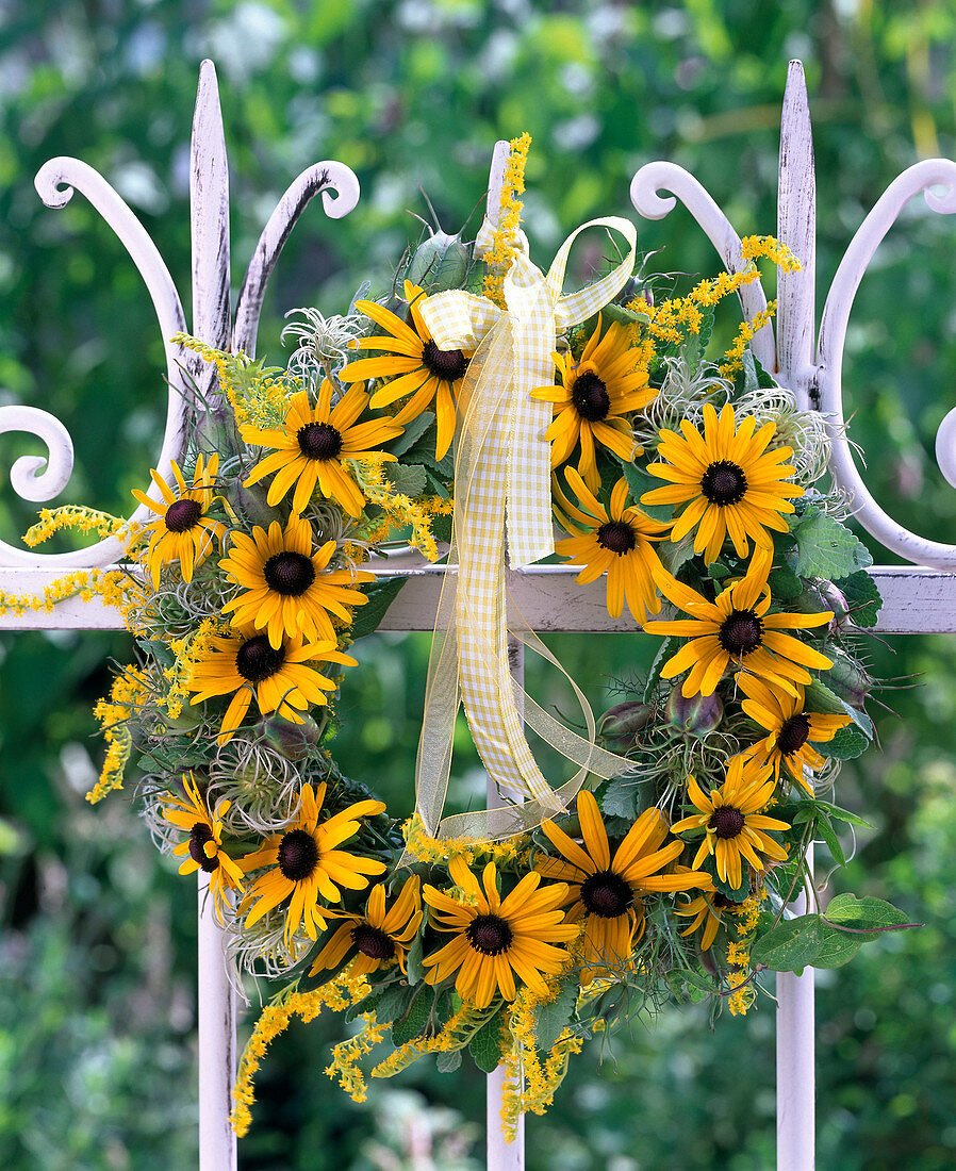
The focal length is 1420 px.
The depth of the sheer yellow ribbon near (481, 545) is seventy centimetres.
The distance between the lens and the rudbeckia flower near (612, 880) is seventy-one centimetres.
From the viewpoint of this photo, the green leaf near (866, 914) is seventy-one centimetres away.
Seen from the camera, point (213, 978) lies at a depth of eighty-one centimetres.
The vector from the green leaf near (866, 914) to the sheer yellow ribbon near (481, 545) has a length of twenty-seven centimetres.
